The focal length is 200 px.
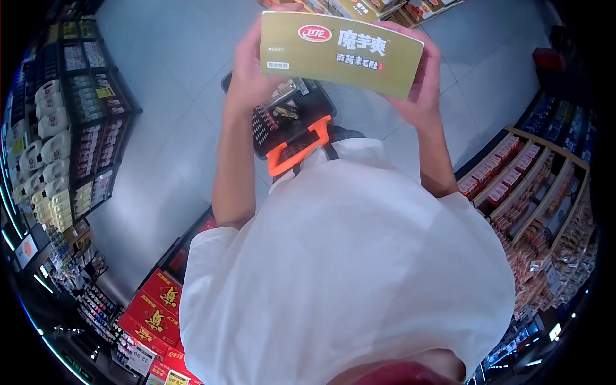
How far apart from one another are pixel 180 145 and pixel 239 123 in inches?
59.35

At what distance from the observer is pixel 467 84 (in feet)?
3.517

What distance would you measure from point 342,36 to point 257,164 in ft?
2.336

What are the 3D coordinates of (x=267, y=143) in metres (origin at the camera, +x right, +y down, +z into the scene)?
(-0.167, -0.179, 0.939)

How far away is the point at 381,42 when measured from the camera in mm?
120

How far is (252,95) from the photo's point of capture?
221 millimetres

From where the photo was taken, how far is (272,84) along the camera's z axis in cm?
20.8

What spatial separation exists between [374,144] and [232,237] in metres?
0.426

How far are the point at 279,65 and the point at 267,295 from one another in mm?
221

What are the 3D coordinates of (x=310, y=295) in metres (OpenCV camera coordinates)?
(0.008, 0.113, 0.175)

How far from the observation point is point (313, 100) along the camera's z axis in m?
1.172

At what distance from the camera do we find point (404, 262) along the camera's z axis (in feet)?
0.568

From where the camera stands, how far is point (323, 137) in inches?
23.80

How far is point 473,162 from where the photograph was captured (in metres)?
1.357

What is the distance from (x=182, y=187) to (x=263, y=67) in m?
1.776

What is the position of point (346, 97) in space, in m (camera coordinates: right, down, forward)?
(0.293, -0.561, 1.233)

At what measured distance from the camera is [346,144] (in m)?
0.520
